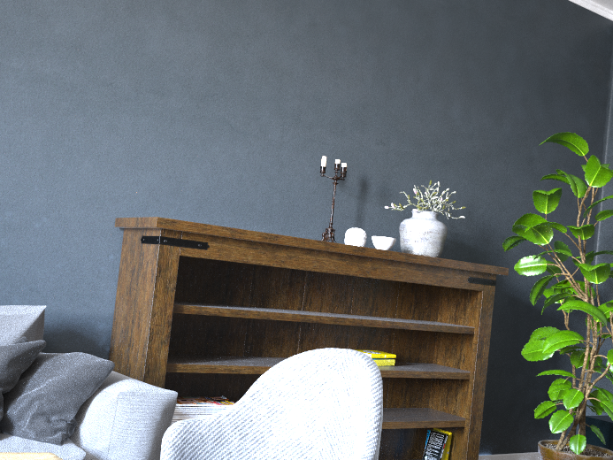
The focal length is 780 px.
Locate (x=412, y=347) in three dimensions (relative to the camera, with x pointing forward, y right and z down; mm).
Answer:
(4203, 575, 634)

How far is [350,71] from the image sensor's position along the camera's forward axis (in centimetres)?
403

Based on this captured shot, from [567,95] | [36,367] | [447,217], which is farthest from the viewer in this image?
[567,95]

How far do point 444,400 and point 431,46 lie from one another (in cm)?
194

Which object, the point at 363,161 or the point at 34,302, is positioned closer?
the point at 34,302

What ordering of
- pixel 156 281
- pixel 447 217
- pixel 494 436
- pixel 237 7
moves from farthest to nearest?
1. pixel 494 436
2. pixel 447 217
3. pixel 237 7
4. pixel 156 281

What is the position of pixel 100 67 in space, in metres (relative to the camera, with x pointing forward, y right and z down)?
(3.34, -0.85, -0.67)

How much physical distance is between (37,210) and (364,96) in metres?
1.74

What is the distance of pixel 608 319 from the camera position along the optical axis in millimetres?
3920

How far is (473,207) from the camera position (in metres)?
4.50

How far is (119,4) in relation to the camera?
3382 mm

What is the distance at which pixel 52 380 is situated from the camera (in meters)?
2.51

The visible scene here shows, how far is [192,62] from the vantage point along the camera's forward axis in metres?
3.56

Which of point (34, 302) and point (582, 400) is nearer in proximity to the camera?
point (34, 302)

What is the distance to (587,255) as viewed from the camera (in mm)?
4103

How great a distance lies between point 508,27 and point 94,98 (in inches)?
101

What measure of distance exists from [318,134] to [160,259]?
1.24 metres

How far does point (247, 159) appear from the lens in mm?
3707

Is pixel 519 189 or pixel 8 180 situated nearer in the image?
pixel 8 180

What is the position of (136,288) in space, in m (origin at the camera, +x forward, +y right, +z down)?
(3.16, -0.67, 0.24)

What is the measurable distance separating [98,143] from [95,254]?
1.51 ft

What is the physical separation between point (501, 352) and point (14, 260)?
2824mm

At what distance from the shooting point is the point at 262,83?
12.3 feet
